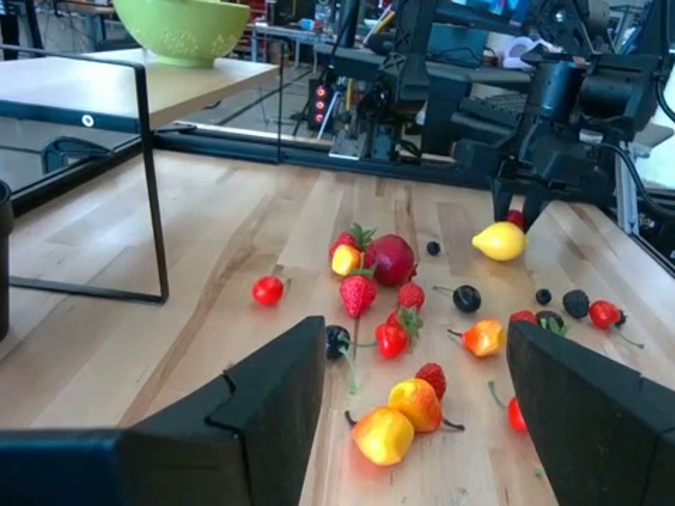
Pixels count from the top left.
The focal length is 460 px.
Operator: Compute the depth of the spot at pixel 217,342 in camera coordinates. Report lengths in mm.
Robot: 356 millimeters
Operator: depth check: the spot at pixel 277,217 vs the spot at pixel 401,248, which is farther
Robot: The spot at pixel 277,217
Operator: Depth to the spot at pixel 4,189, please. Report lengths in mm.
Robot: 325 millimeters
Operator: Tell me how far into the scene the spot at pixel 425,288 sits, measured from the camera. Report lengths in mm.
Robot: 453 millimeters
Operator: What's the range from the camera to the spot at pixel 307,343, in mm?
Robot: 91 millimeters
